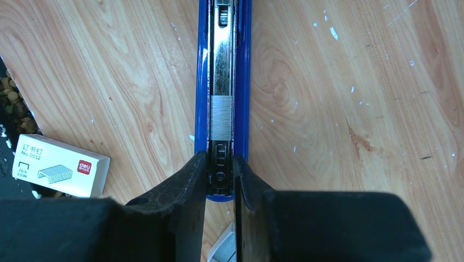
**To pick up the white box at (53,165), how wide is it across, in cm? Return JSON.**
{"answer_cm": 3.1}

